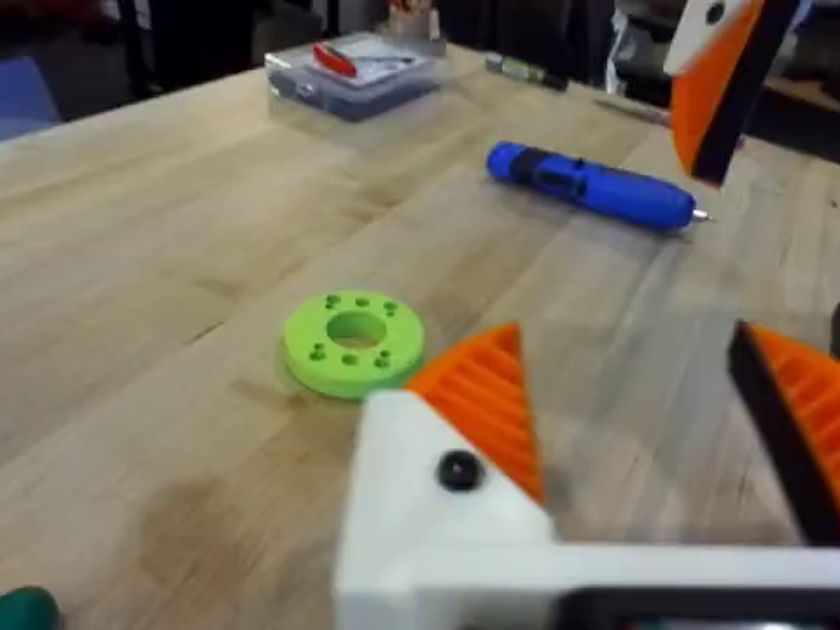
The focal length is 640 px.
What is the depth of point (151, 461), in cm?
32.7
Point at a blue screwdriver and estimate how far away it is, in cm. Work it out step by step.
Position in the image: (590, 182)
Endpoints: (488, 152), (703, 220)
Size in the image = √((703 - 488)² + (220 - 152)²) = 225 px
Real size ≈ 22.9 cm
Depth = focal length · real size / size in the image = 640 · 22.9 / 225 = 65.1 cm
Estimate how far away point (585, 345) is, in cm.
45.9
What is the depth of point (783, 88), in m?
1.68
